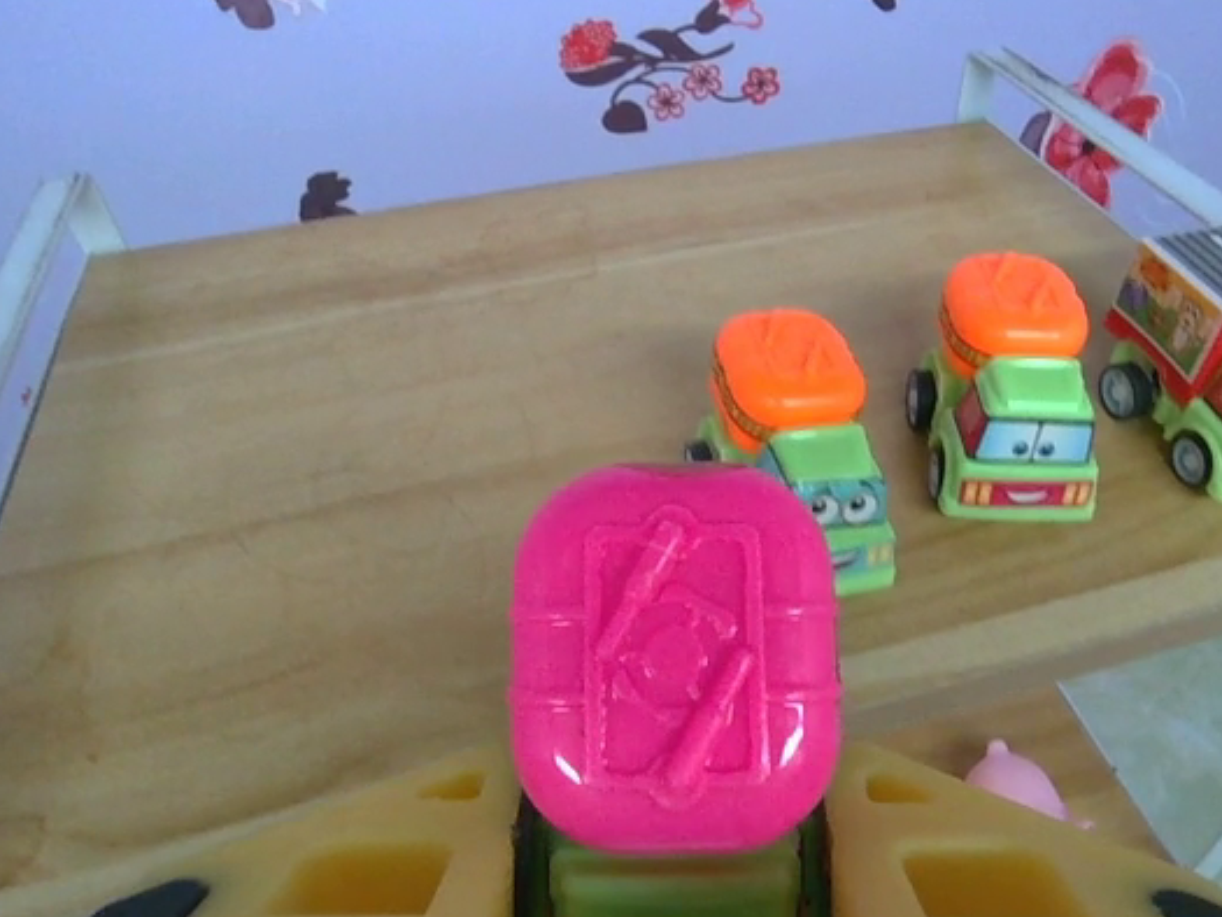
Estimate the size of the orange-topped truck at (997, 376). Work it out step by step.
True size ≈ 5.3 cm
Edge pixels: (990, 255), (1007, 519)
Size in the image = √((1007 - 990)² + (519 - 255)²) = 265 px
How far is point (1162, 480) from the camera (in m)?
0.189
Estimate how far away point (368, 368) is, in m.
0.223
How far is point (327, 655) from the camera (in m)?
0.164
